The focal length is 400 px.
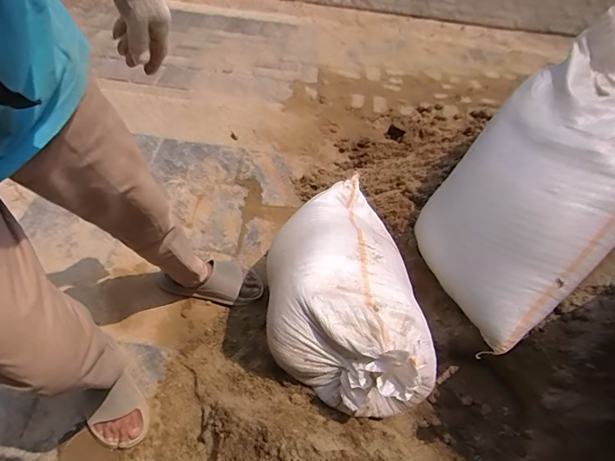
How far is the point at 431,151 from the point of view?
117.6 cm

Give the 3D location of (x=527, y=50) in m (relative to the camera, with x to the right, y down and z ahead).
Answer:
(1.107, -0.897, 2.240)

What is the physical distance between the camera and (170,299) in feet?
3.296

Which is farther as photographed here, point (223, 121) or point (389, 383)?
point (223, 121)

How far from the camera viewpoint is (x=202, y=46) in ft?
6.385

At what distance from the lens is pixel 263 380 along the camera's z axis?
2.379ft

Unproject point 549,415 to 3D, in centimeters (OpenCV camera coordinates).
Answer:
(48.3, 37.5, 80.0)

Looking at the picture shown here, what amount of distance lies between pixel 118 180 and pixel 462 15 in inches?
100.90

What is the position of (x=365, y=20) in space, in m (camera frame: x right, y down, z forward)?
(0.313, -1.165, 2.429)

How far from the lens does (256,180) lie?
1366mm

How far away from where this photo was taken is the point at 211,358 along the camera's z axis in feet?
2.864

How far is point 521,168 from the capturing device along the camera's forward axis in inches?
32.97

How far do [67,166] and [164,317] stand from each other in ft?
1.876

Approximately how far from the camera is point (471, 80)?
187.5 cm

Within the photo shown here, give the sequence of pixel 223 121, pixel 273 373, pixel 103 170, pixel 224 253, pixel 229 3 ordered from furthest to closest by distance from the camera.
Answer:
pixel 229 3
pixel 223 121
pixel 224 253
pixel 273 373
pixel 103 170

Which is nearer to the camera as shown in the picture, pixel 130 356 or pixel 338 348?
pixel 338 348

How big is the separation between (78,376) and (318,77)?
1.665m

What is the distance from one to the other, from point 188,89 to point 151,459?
136.7 centimetres

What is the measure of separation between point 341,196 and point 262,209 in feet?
1.231

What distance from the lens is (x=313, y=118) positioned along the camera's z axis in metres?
1.605

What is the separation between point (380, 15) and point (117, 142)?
2324mm

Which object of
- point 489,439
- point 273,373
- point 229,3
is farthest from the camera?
point 229,3

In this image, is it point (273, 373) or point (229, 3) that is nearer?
point (273, 373)
